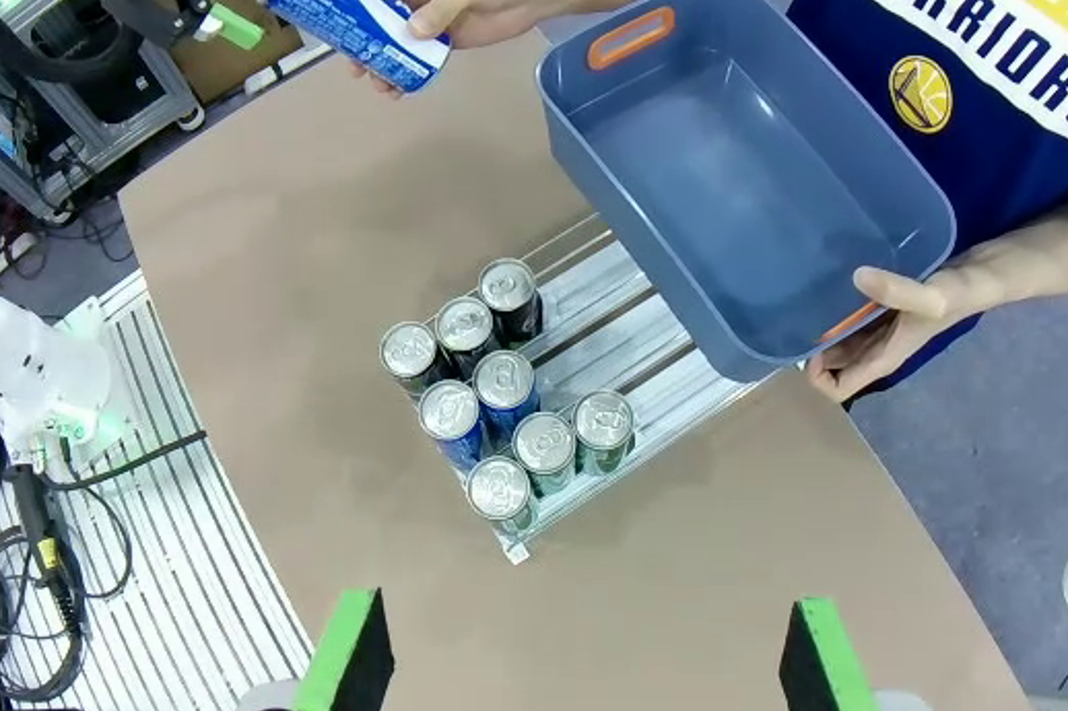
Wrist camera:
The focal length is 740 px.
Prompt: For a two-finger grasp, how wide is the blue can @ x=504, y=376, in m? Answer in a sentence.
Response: To grasp the blue can @ x=504, y=376, the gripper must open about 0.045m.

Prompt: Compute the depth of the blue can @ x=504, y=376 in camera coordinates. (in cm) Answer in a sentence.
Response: The blue can @ x=504, y=376 is at a depth of 62.1cm.

